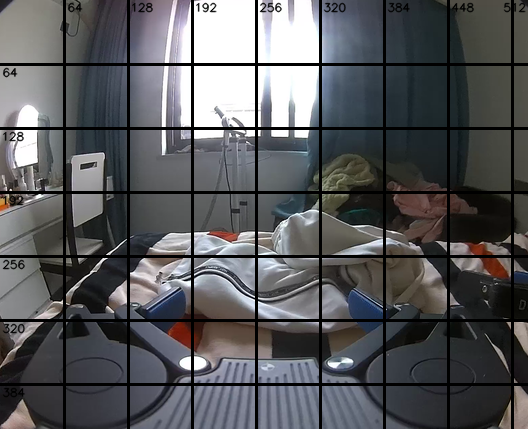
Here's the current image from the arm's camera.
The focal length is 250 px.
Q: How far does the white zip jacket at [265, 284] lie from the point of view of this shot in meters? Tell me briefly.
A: 0.47 metres from the camera.
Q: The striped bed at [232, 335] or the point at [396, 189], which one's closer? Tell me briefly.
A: The striped bed at [232, 335].
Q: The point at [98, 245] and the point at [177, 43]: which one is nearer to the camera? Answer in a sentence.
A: That would be the point at [98, 245].
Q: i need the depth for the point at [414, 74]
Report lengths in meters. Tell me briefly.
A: 1.49 metres or so.
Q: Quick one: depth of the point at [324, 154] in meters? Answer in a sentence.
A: The depth is 1.64 metres.
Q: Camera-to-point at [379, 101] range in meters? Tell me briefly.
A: Close to 1.56 metres.
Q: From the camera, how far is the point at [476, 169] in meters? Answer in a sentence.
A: It's about 1.51 metres away.
